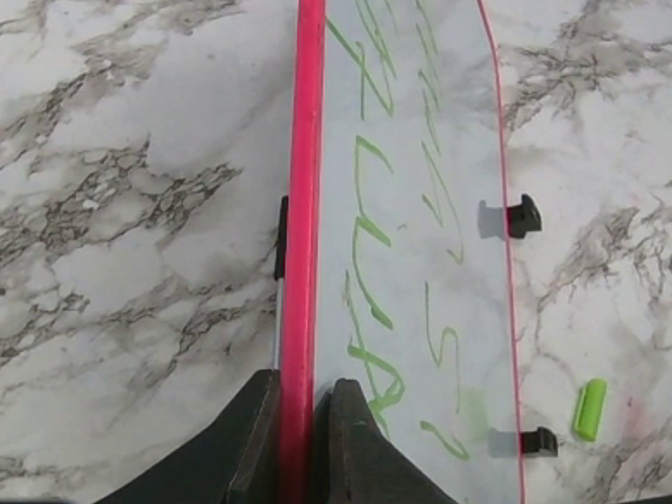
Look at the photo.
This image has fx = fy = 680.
Operator: Which one is less deep in the scene, the spot at pixel (337, 80) or the spot at pixel (106, 385)? Tell me briefly.
Robot: Going with the spot at pixel (337, 80).
Operator: depth of the spot at pixel (432, 408)
In cm, please. Tell me briefly.
Robot: 22.0 centimeters from the camera.
Operator: How far does the camera sit from the spot at pixel (643, 344) in cm? Tell me briefly.
Robot: Looks like 47.5 centimeters.
Operator: Give an estimate of the distance between the spot at pixel (211, 242) and the spot at pixel (337, 80). In cm, please. Tell me briefly.
Robot: About 23.4 centimeters.
Operator: Say the depth of the spot at pixel (211, 242). In cm, please. Tell me briefly.
Robot: Maybe 39.4 centimeters.
Operator: distance camera the spot at pixel (40, 187)
In cm, please. Tell me briefly.
Robot: It's about 37.3 centimeters away.
Operator: Is the spot at pixel (69, 239) more distant from the camera than 28 centimeters? (Y/N)
Robot: Y
